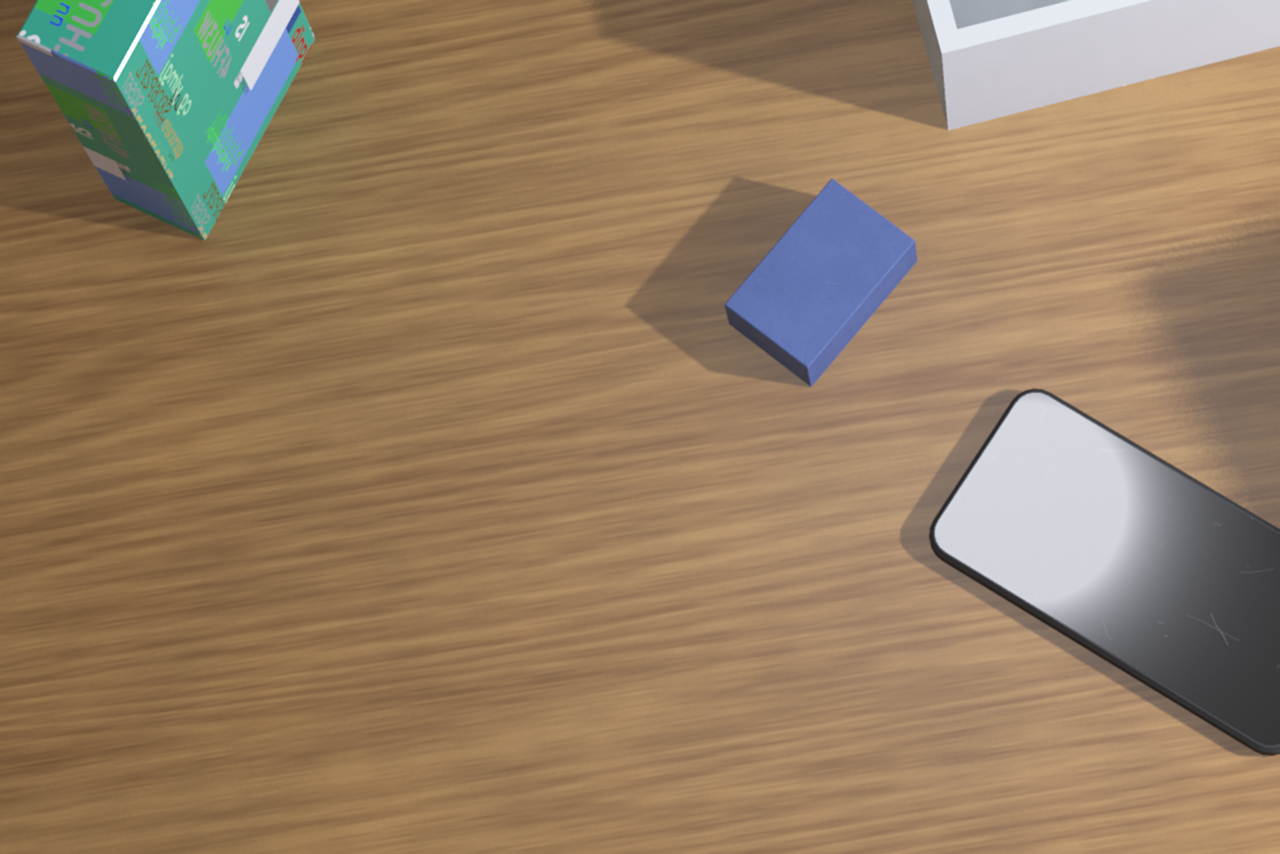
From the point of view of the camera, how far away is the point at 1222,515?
157.5 centimetres

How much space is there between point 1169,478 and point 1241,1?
16.4 centimetres

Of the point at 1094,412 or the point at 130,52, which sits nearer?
the point at 130,52

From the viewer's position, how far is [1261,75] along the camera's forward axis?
1.627m

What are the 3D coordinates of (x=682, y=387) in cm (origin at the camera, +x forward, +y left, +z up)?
(161.4, -1.5, 1.4)

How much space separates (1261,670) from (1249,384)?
10.3 centimetres

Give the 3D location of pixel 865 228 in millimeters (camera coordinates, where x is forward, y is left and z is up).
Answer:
(1600, -78, 68)

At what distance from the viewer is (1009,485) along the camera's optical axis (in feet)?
5.198

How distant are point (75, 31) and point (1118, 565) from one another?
39.2cm

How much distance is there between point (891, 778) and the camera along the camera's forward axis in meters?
1.568

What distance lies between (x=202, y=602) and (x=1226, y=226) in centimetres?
37.8

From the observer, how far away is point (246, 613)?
160.5 centimetres

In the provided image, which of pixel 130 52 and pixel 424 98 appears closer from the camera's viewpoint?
pixel 130 52

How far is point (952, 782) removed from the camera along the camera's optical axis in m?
1.566

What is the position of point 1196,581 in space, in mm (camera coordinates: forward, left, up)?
(1569, -188, -52)

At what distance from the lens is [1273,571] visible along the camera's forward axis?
1.568m

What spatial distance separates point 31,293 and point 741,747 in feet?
0.992

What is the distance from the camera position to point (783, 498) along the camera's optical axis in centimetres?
159.9

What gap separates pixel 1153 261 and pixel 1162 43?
7.5cm

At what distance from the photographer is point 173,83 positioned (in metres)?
1.544
